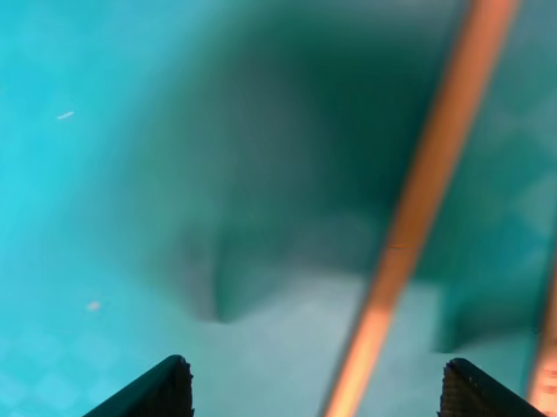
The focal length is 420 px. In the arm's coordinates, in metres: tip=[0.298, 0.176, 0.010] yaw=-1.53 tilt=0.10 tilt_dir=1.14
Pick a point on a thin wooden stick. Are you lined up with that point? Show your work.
Thin wooden stick: pixel (490, 18)
Where the gripper would land: (319, 337)
Offset right in the image ≈ 0.032 m
Offset up in the image ≈ 0.076 m
Image right, in the arm's axes = (cos(yaw), sin(yaw)) = (cos(-1.53), sin(-1.53)) = (0.041, -0.999)
Image up, in the arm's axes = (-sin(yaw), cos(yaw)) = (0.999, 0.041)
Move = offset right × image right + offset up × image up = 0.032 × (0.041, -0.999) + 0.076 × (0.999, 0.041) = (0.077, -0.029) m
New position = tip + move = (0.298, 0.176) + (0.077, -0.029) = (0.375, 0.147) m
Distance to move = √(0.077² + (-0.029)²) = 0.082 m
Lined up (within 0.02 m)? 0.082 ≥ 0.02, so no
